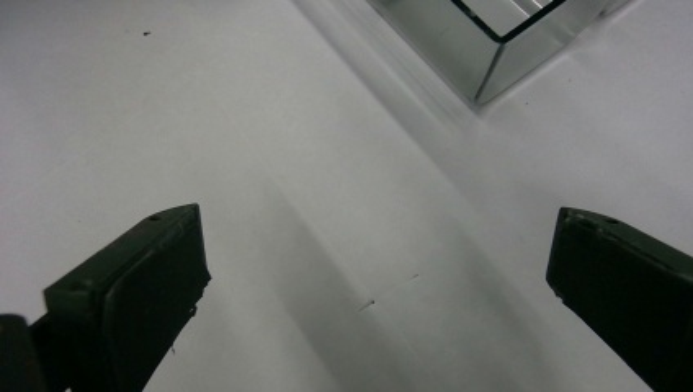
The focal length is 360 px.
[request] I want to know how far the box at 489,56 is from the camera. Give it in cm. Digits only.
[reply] 9.8
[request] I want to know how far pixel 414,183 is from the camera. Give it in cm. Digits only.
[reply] 13.1
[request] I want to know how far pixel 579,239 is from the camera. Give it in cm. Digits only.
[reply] 7.8
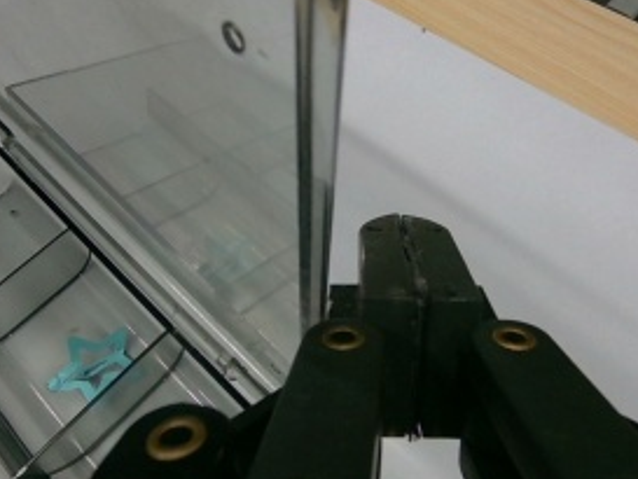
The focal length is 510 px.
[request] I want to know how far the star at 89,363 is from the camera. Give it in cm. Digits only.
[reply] 19.3
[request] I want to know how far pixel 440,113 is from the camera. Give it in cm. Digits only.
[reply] 23.2
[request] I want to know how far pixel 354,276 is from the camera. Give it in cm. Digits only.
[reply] 20.0
